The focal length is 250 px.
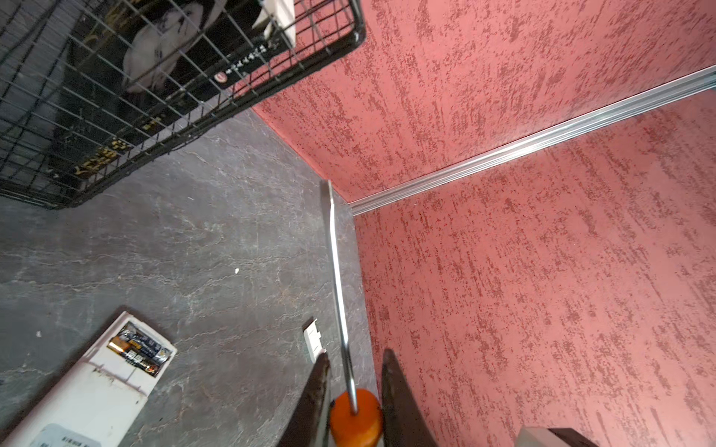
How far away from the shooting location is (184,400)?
0.230 meters

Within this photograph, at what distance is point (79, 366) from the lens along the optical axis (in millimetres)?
168

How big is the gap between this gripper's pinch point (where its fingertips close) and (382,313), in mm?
682

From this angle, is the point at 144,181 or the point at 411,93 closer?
the point at 144,181

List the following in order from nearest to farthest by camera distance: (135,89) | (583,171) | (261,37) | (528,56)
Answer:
(261,37) → (135,89) → (528,56) → (583,171)

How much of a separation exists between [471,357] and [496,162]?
50.4 centimetres

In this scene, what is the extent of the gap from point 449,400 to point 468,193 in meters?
0.516

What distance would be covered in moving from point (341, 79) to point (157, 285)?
0.408 meters

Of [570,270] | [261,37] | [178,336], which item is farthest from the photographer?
[570,270]

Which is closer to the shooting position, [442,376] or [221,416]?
[221,416]

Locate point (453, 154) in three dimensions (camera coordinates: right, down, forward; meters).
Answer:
(0.280, -0.179, 0.718)

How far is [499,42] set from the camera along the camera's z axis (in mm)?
439

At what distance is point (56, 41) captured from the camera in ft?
0.704

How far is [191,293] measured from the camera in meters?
0.264

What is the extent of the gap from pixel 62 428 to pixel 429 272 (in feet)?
2.270

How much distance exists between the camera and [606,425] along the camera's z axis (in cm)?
49.8

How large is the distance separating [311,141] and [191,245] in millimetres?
374

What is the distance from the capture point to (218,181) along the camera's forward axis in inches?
13.31

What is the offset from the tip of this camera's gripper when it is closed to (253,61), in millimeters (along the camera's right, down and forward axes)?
(-52, -129, 36)

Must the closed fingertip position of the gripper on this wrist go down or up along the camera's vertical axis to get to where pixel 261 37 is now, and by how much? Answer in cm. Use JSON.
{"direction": "up", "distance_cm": 13.4}

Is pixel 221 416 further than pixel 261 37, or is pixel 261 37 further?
pixel 221 416

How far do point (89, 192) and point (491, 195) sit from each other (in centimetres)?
79.6

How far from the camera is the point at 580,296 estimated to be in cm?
57.4

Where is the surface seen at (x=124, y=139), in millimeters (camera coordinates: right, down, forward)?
(-149, -50, 162)

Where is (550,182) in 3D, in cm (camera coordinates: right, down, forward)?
(52.1, -9.9, 67.1)

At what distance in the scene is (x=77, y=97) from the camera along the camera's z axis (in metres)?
0.193

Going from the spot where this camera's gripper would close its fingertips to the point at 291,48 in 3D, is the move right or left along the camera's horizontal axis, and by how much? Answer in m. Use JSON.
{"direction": "left", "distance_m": 0.032}
